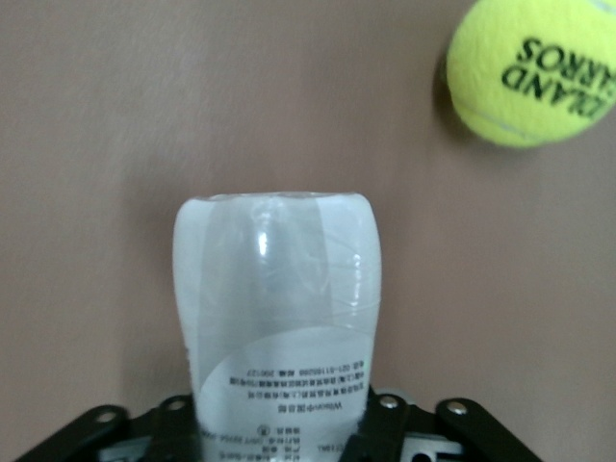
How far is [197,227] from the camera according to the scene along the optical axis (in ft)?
0.357

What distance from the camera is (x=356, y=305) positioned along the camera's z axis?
11.0 cm

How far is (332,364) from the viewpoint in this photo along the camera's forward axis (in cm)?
10.6

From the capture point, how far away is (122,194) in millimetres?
157

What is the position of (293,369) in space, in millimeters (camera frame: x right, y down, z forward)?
(-5, 38, 103)

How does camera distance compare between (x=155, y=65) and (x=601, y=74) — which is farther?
(x=155, y=65)

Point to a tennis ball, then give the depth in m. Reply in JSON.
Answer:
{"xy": [534, 71], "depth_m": 0.134}

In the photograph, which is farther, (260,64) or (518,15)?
(260,64)

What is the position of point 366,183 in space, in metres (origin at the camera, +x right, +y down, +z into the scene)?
(0.027, -0.024, 0.181)

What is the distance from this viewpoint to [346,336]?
10.8cm

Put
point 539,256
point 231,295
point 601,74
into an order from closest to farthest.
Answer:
1. point 231,295
2. point 601,74
3. point 539,256

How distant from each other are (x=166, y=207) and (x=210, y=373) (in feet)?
0.273

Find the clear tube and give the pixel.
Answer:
(279,318)

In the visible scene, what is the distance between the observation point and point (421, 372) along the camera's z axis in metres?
0.202

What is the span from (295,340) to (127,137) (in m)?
0.112

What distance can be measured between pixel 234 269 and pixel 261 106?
0.295 ft

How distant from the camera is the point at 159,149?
0.158 meters

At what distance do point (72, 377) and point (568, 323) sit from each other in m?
0.266

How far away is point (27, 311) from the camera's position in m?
0.154
